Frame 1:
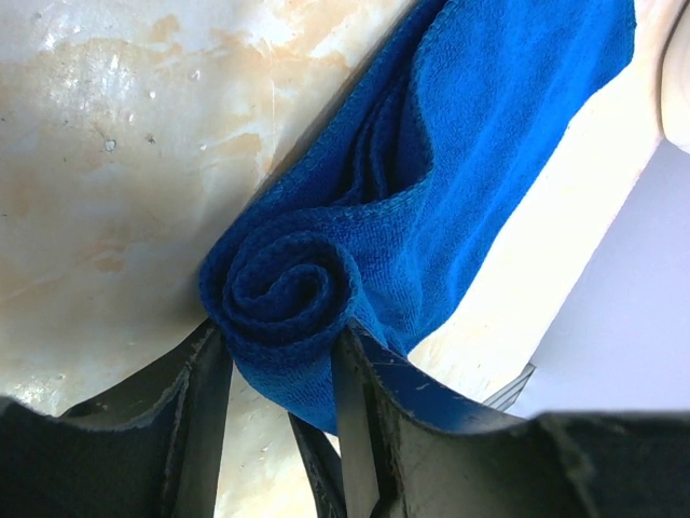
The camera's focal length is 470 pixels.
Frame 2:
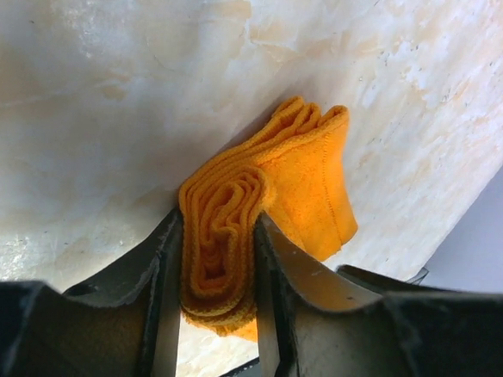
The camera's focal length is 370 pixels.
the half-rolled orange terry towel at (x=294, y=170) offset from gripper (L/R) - Right: 1.3 in.
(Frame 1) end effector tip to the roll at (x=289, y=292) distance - 0.8 in.
